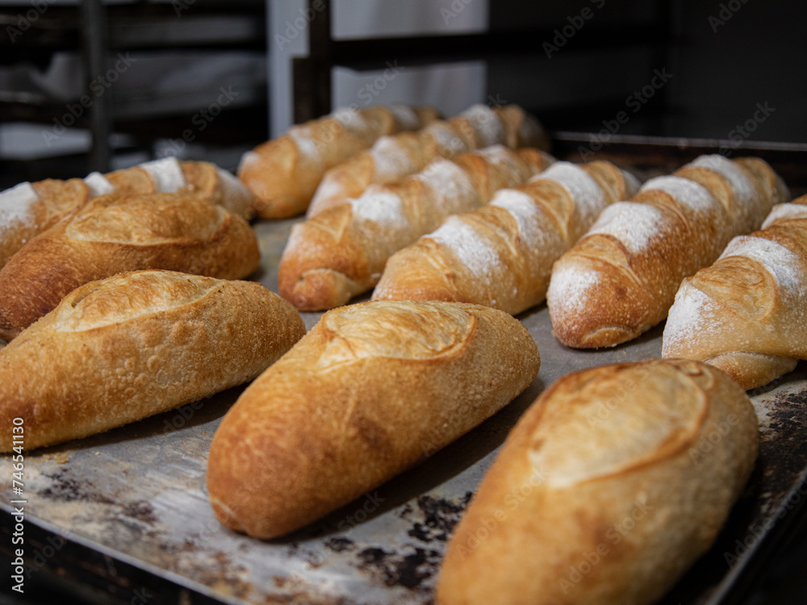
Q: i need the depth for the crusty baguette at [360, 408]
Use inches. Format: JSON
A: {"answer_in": 21.2}
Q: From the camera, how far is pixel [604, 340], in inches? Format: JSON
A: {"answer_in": 27.5}
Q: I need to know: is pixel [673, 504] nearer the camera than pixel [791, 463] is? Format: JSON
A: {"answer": true}
